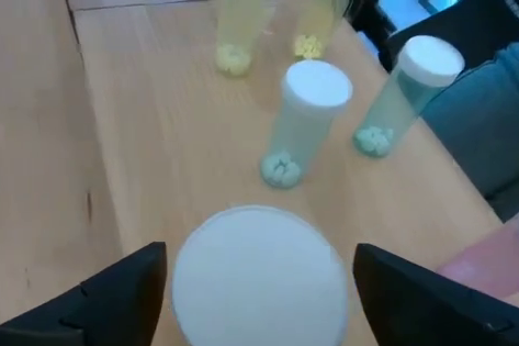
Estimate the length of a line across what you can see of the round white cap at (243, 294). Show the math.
Actual size ≈ 4.4 cm
Edges: (172, 294), (346, 294)
Apparent size = 346 − 172 = 174 px
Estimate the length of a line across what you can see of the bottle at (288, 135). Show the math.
Actual size ≈ 6.4 cm
Edges: (263, 178), (330, 64)
Apparent size = √((330 − 263)² + (178 − 64)²) = 132 px
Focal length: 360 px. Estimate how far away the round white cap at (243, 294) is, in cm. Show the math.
Distance = focal length × actual size / apparent size = 360 × 4.4 / 174 = 9.1 cm
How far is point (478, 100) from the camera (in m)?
0.582
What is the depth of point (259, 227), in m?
0.098
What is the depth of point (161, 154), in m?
0.188
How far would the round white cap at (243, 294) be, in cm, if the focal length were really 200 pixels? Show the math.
Distance = focal length × actual size / apparent size = 200 × 4.4 / 174 = 5.1 cm
